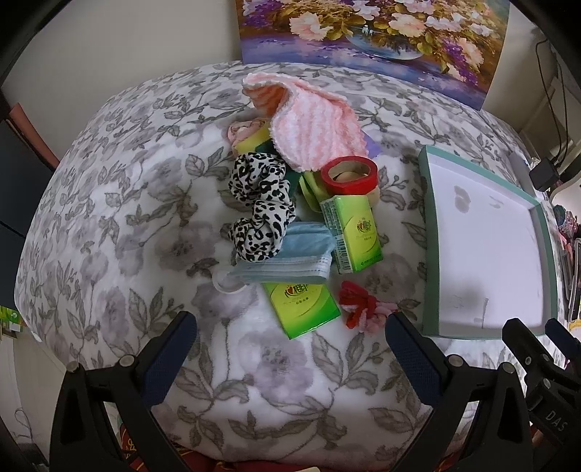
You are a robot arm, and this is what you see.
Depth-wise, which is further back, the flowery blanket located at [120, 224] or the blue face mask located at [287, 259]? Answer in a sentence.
Between the flowery blanket located at [120, 224] and the blue face mask located at [287, 259], the one lying at greater depth is the flowery blanket.
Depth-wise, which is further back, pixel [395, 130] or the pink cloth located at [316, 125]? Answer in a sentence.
Between pixel [395, 130] and the pink cloth located at [316, 125], the one lying at greater depth is pixel [395, 130].
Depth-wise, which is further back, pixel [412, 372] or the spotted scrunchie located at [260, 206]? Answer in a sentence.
Between pixel [412, 372] and the spotted scrunchie located at [260, 206], the one lying at greater depth is the spotted scrunchie located at [260, 206].
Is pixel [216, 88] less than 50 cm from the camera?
yes
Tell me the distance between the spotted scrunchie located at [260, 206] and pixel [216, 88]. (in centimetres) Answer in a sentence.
A string stretched from the spotted scrunchie located at [260, 206] to pixel [216, 88] would measure 35.8 cm.
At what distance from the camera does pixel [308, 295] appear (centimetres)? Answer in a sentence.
In this image, the depth of pixel [308, 295] is roughly 17.8 cm.
